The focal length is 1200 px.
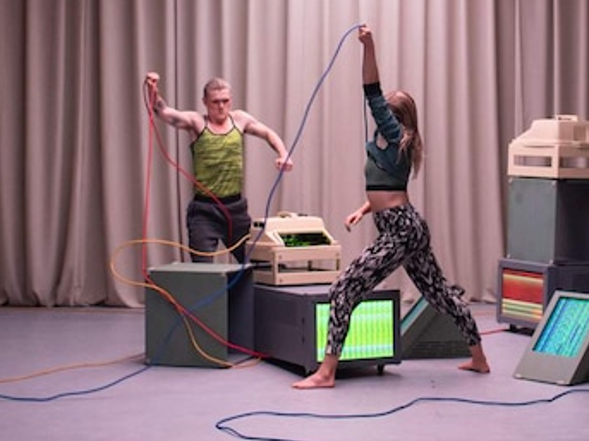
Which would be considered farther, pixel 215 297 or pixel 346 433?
pixel 215 297

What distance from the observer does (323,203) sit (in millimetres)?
7873

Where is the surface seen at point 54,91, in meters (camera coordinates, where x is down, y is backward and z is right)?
(-0.85, -7.93, -1.58)

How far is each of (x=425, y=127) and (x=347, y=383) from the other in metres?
2.77

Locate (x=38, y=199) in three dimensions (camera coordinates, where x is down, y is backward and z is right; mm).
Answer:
(-138, -7900, -1662)

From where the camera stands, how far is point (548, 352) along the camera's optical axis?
5.54m

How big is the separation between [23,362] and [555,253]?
2.86 meters

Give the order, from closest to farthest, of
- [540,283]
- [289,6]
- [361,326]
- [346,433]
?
[346,433] → [361,326] → [540,283] → [289,6]

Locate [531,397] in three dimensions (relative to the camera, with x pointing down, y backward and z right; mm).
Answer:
(749, -5164, 1008)

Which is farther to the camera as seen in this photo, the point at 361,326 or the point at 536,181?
the point at 536,181

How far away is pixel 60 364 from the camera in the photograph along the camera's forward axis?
19.7 feet

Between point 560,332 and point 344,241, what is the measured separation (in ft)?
8.16

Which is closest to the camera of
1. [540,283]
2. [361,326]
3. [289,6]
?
[361,326]

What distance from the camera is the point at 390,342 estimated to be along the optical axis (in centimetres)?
566

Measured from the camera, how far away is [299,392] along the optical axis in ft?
17.4

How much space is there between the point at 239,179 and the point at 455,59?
1.90 meters

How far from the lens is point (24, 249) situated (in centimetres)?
804

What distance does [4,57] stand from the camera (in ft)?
25.9

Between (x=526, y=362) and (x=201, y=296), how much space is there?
5.11 feet

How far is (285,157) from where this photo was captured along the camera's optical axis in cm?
633

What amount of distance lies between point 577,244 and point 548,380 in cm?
140

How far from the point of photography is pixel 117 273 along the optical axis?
7858mm

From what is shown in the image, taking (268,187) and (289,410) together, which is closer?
(289,410)
